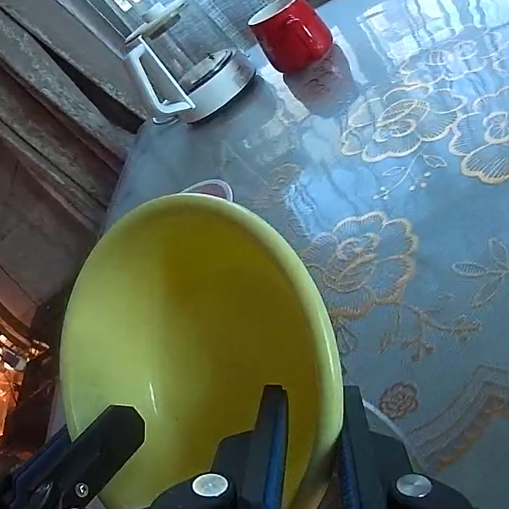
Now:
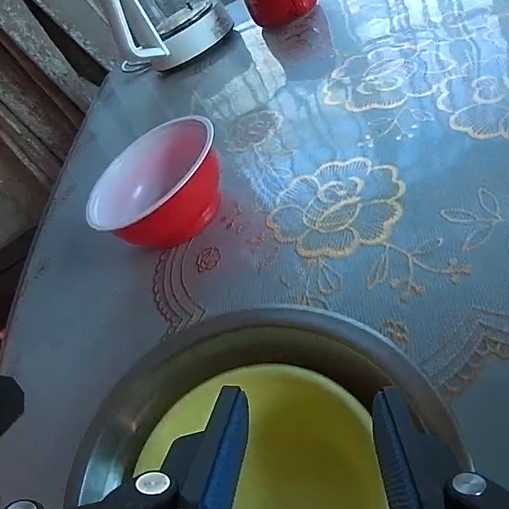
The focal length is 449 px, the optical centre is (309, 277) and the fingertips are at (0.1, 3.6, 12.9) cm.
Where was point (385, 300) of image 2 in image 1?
[397, 359]
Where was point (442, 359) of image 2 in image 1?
[448, 419]
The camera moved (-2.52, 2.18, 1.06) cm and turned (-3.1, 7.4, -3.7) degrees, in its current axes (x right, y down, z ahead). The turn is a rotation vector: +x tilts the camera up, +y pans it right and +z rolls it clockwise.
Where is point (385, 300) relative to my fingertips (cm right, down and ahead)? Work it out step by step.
Match in image 1: (397, 359)
Lens distortion: small
Corrected for the turn = (397, 359) rotated by (3.1, -7.4, 3.7) degrees = (333, 337)
Disparity in x = 333 - 385 = -52 px
Pixels from centre = 333 - 309 = 24 px
Depth = (focal length × move right - pixels from centre × move ahead) / disparity = (449 × (-2.52) - 24 × 1.06) / (-52) = (-1131.48 - 25.44) / (-52) = -1156.92 / (-52) = 22.2 cm
Right of the camera = (x - centre x) × depth / focal length = (385 - 309) × 22.2 / 449 = 3.8 cm
Down from the camera = (y - centre y) × depth / focal length = (300 - 277) × 22.2 / 449 = 1.1 cm
From the fingertips = (right, down, depth) - fingertips = (3.8, 1.1, 22.2) - (0.1, 3.6, 12.9) = (3.7, -2.5, 9.3) cm
Would closing now pinch that exact spot? no
